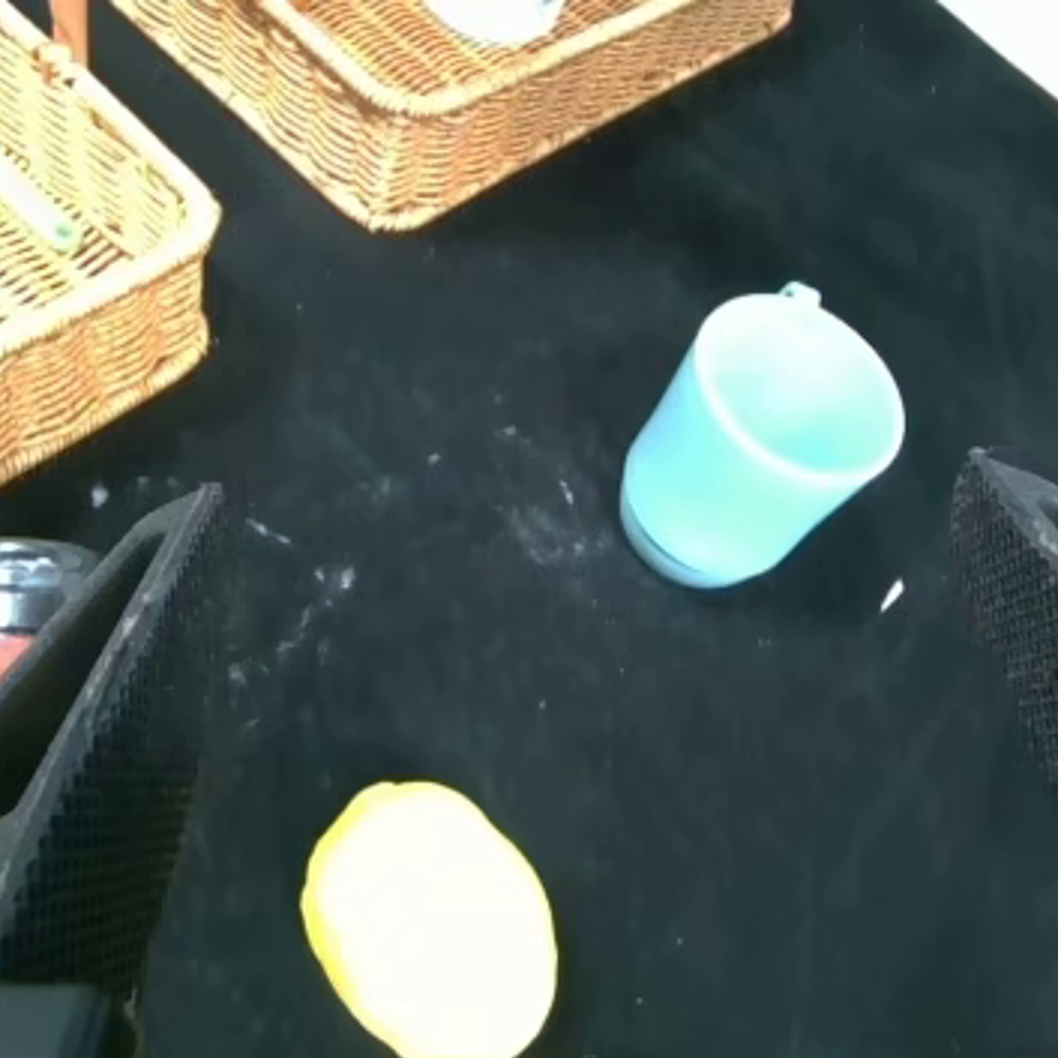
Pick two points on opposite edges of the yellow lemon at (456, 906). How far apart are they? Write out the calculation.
True size: about 5.9 cm
Edge pixels: (351, 1012), (516, 847)
Size in pixels = sqrt((516 - 351)^2 + (1012 - 847)^2) = 233 px
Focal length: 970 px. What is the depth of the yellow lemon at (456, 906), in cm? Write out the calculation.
Depth = focal length * true size / size in pixels = 970 * 5.9 / 233 = 24.6 cm
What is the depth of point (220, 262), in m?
0.408
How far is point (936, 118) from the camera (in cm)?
63.0
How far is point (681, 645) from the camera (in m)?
0.375
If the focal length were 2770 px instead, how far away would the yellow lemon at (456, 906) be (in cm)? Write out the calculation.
Depth = focal length * true size / size in pixels = 2770 * 5.9 / 233 = 70.1 cm
